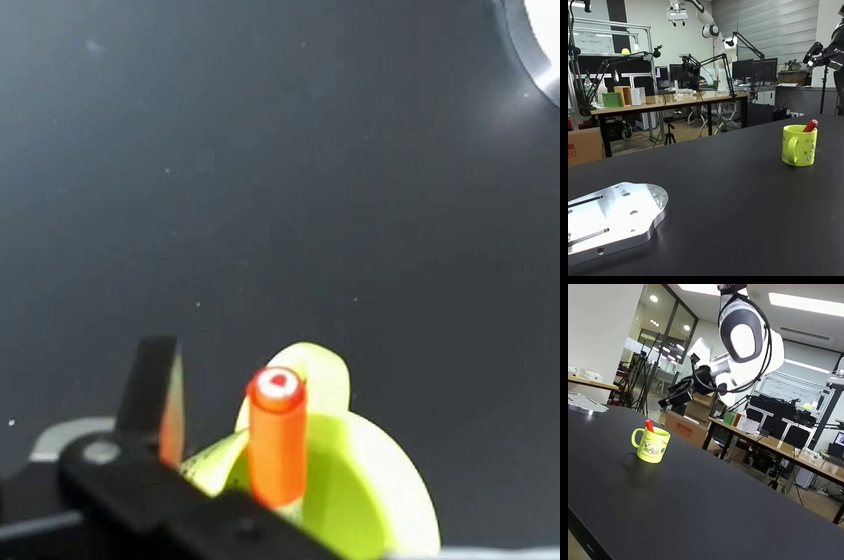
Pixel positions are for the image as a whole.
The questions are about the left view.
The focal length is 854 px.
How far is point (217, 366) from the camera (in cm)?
38.8
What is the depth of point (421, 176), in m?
0.491
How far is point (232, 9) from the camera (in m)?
0.476
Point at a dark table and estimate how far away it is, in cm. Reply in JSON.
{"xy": [322, 164], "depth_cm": 46.1}
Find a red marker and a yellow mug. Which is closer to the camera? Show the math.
Red marker: pixel (277, 445), depth ≈ 25.7 cm
Yellow mug: pixel (400, 483), depth ≈ 29.4 cm
Compare the depths: 25.7 < 29.4
Closer to the camera: red marker
